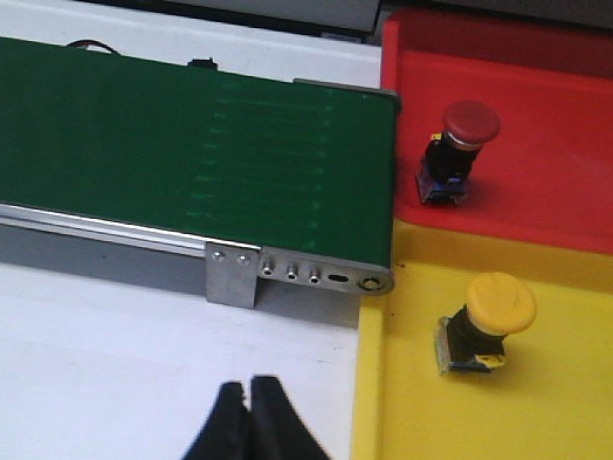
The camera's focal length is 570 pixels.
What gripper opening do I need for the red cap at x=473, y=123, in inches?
About 1.5 inches.
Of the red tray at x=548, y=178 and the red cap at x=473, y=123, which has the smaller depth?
Going with the red cap.
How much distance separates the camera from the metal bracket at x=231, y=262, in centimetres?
The depth is 35.3 centimetres.
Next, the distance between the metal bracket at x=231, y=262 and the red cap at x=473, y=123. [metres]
Straight line: 0.191 metres.
